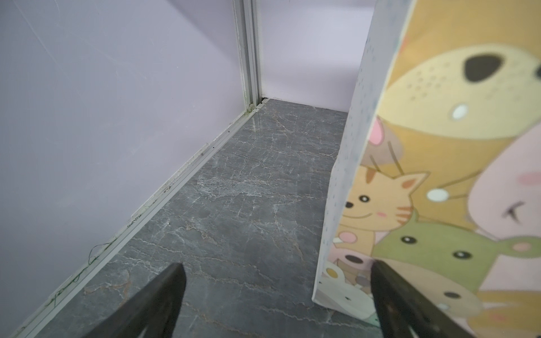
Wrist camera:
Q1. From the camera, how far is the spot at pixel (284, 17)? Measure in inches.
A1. 15.0 in or so.

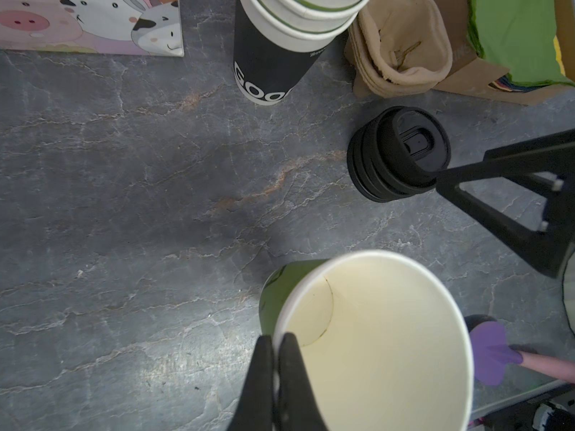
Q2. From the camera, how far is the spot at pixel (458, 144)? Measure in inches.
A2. 13.7 in or so.

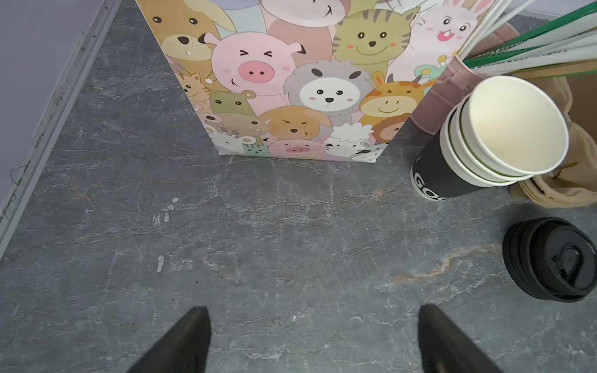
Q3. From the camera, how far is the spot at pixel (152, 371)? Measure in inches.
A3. 2.7 in or so.

